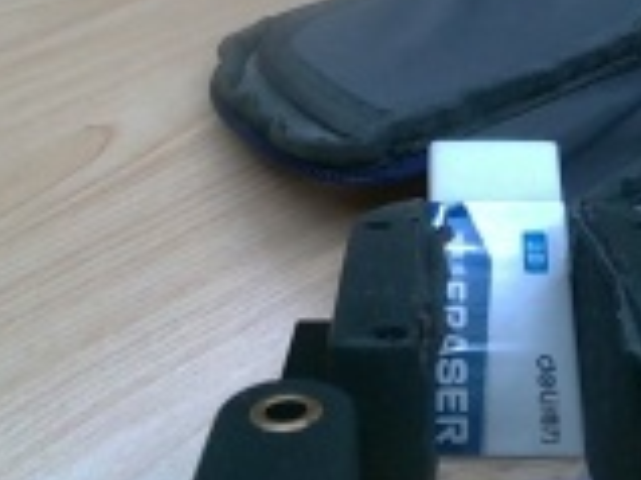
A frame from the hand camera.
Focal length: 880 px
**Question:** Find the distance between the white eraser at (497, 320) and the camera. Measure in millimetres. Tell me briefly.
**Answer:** Somewhere near 109 millimetres.

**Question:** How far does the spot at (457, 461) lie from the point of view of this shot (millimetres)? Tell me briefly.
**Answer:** Somewhere near 95 millimetres.

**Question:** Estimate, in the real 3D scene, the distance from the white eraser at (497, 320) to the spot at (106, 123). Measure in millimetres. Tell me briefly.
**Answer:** Estimated: 186 millimetres.

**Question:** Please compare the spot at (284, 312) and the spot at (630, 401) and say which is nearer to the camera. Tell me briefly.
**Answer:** The spot at (630, 401) is closest.

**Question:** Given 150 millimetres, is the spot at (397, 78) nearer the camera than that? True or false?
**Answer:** False

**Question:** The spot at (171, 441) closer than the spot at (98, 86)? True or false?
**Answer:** True

